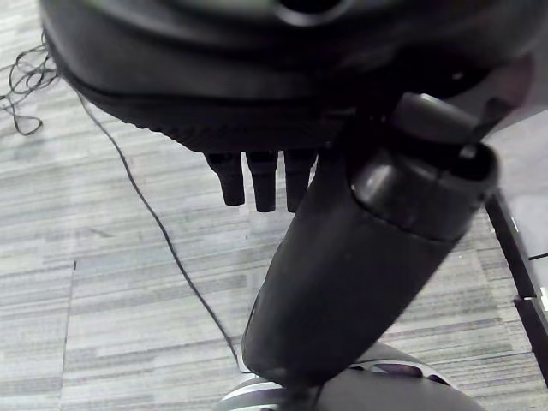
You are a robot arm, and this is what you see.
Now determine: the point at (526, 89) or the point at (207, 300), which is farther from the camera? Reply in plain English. Between the point at (526, 89) and the point at (207, 300), the more distant from the lens is the point at (207, 300).
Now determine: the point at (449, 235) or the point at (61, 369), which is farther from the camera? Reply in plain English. Between the point at (449, 235) and the point at (61, 369), the more distant from the lens is the point at (61, 369).
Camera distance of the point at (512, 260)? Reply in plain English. The point at (512, 260) appears at a camera distance of 51.8 cm.
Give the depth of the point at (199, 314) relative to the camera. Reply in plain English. In this image, the depth of the point at (199, 314) is roughly 60.5 cm.
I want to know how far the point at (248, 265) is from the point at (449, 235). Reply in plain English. The real-world distance between the point at (248, 265) and the point at (449, 235) is approximately 60.5 cm.
